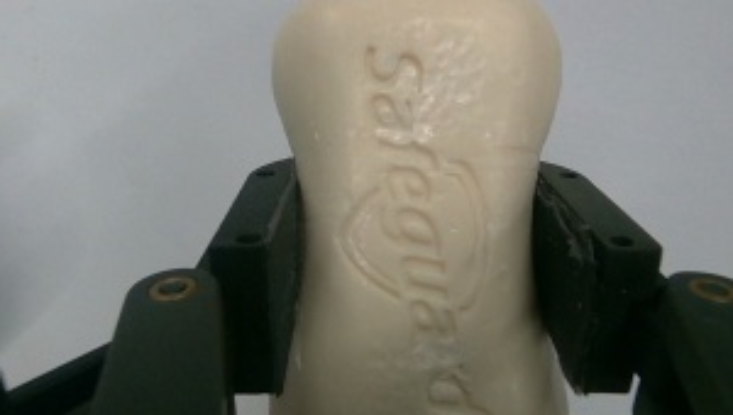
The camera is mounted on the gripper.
Looking at this photo, what's the depth of the spot at pixel (54, 411)? Roughly is fine. Answer: 67 millimetres
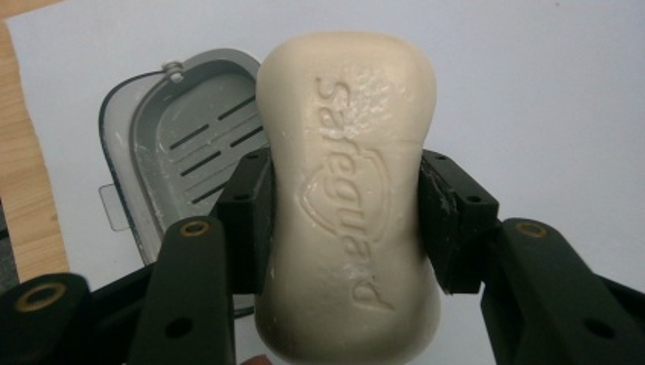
Looking at this photo, what's the depth of the spot at pixel (481, 52)? Roughly is fine. Answer: 224 millimetres
